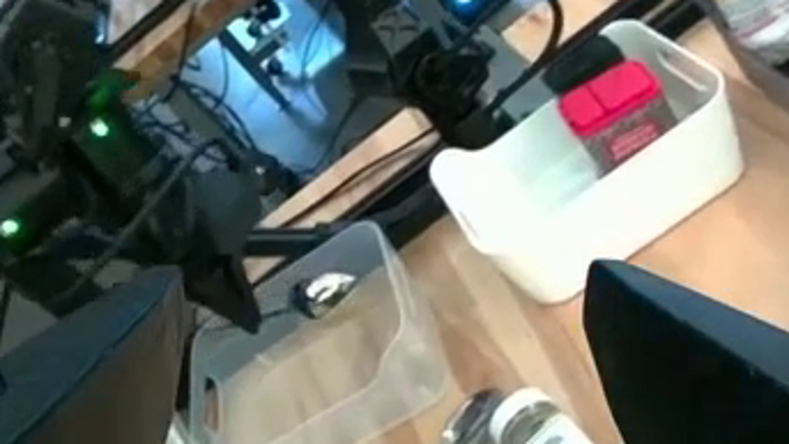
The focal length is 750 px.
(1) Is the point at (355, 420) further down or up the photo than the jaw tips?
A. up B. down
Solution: B.
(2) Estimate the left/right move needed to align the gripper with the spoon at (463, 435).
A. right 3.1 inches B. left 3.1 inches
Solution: A.
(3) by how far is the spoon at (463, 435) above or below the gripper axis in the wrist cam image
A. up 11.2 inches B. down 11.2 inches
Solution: B.
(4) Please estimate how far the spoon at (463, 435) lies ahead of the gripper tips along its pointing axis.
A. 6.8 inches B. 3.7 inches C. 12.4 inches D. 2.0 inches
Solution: C.
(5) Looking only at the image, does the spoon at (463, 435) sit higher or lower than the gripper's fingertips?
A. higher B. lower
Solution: B.
